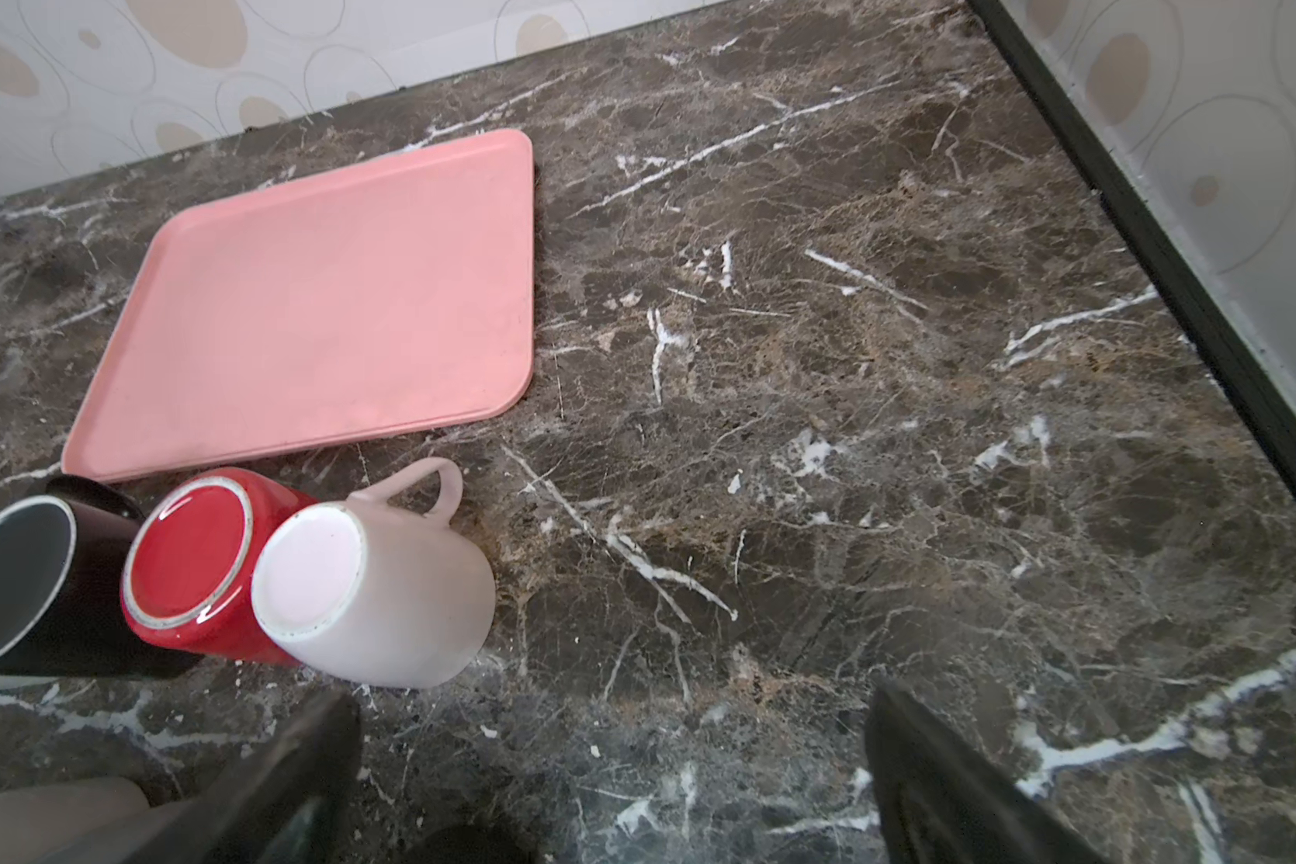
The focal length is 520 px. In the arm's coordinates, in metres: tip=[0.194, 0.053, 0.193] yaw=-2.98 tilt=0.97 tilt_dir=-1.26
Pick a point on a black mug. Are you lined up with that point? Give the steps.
Black mug: at (30, 596)
Spot straight below the gripper: (694, 717)
Error right in the image ≈ -0.302 m
Error up in the image ≈ 0.044 m
Image right, in the arm's axes = (cos(yaw), sin(yaw)) = (cos(-2.98), sin(-2.98)) = (-0.987, -0.161)
Image up, in the arm's axes = (-sin(yaw), cos(yaw)) = (0.161, -0.987)
Move = error right × image right + error up × image up = -0.302 × (-0.987, -0.161) + 0.044 × (0.161, -0.987) = (0.305, 0.005) m
Goal = tip + move = (0.194, 0.053) + (0.305, 0.005) = (0.499, 0.058) m
Distance to move = √(0.305² + 0.005²) = 0.305 m
Lined up (within 0.02 m)? 0.305 ≥ 0.02, so no
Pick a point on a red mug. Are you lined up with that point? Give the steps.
Red mug: at (195, 548)
Spot straight below the gripper: (694, 717)
Error right in the image ≈ -0.231 m
Error up in the image ≈ 0.066 m
Image right, in the arm's axes = (cos(yaw), sin(yaw)) = (cos(-2.98), sin(-2.98)) = (-0.987, -0.161)
Image up, in the arm's axes = (-sin(yaw), cos(yaw)) = (0.161, -0.987)
Move = error right × image right + error up × image up = -0.231 × (-0.987, -0.161) + 0.066 × (0.161, -0.987) = (0.239, -0.028) m
Goal = tip + move = (0.194, 0.053) + (0.239, -0.028) = (0.433, 0.025) m
Distance to move = √(0.239² + (-0.028)²) = 0.241 m
Lined up (within 0.02 m)? 0.241 ≥ 0.02, so no
